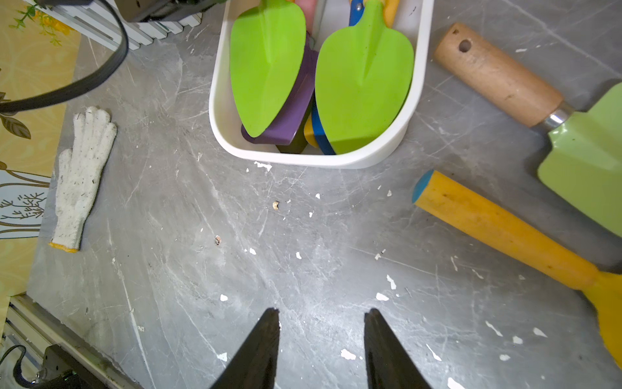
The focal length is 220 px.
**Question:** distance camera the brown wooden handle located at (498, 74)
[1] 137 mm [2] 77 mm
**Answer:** 1

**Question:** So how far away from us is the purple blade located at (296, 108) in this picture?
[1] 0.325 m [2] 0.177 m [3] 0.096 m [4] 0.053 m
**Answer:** 2

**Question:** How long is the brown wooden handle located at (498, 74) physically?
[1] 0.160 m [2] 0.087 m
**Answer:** 2

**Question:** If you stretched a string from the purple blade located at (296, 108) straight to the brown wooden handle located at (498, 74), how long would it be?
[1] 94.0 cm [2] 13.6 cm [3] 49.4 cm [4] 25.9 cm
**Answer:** 2

